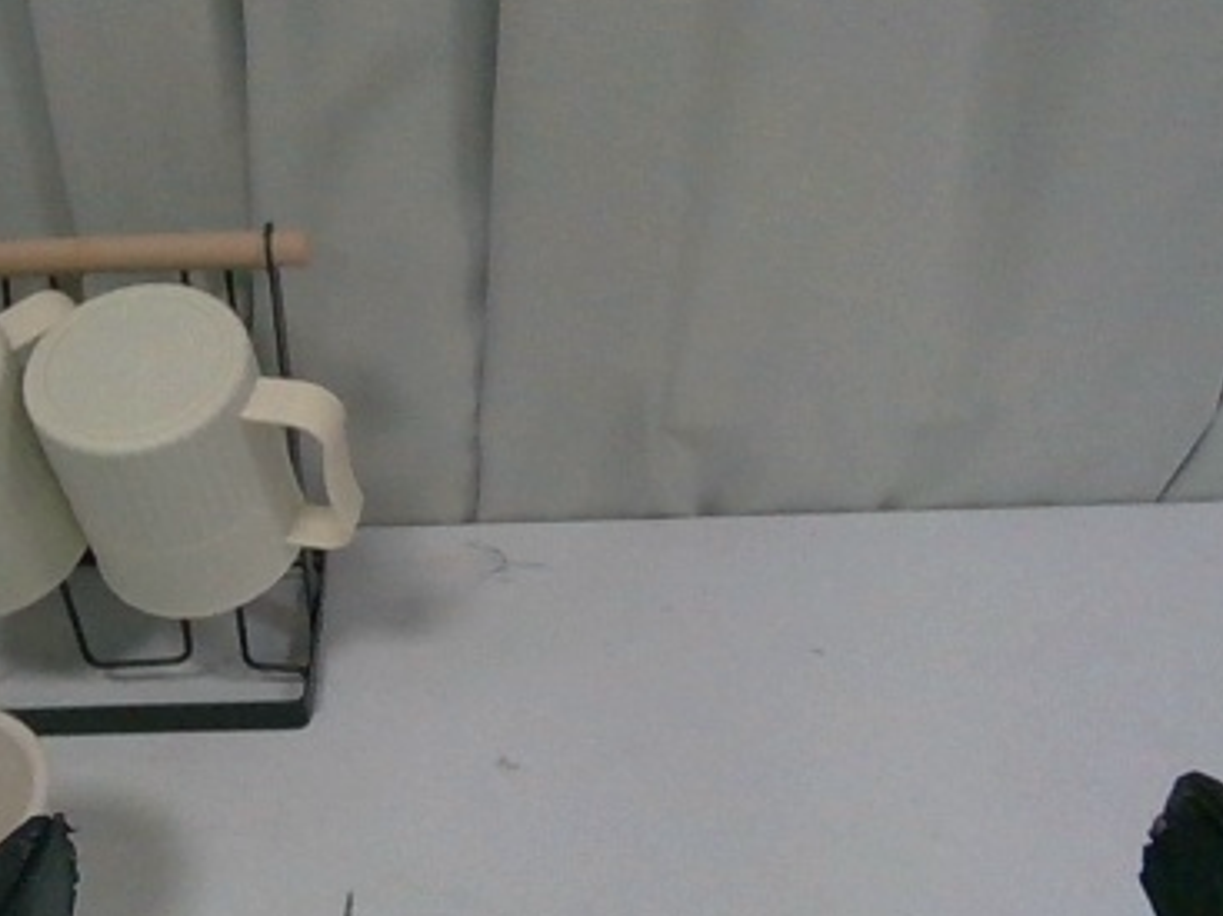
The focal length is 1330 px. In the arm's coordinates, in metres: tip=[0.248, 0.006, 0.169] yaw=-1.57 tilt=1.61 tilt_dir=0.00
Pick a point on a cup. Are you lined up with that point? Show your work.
Cup: pixel (154, 408)
Where the gripper would land if it went straight down: below the image
Offset right in the image ≈ -0.103 m
Offset up in the image ≈ 0.308 m
Image right, in the arm's axes = (cos(yaw), sin(yaw)) = (cos(-1.57), sin(-1.57)) = (0.001, -1.000)
Image up, in the arm's axes = (-sin(yaw), cos(yaw)) = (1.000, 0.001)
Move = offset right * image right + offset up * image up = -0.103 * (0.001, -1.000) + 0.308 * (1.000, 0.001) = (0.308, 0.103) m
New position = tip + move = (0.248, 0.006) + (0.308, 0.103) = (0.556, 0.109) m
Distance to move = sqrt(0.308^2 + 0.103^2) = 0.325 m
Lined up (within 0.02 m)? 0.325 >= 0.02, so no
